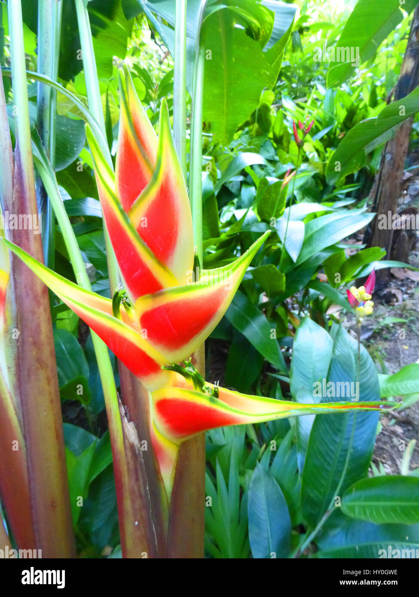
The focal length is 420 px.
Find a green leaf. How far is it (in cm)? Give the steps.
Location: (341, 431)
Edge pixels: (313, 526), (357, 344)
Apparent span = √((357 − 313)² + (526 − 344)²) = 187 px
Real span ≈ 25.0 cm
Distance from the camera = focal length × real span ÷ apparent span = 420 × 25.0 ÷ 187 = 56.1 cm
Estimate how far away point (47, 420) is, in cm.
47.1
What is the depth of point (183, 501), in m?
0.45
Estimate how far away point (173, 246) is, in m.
0.37
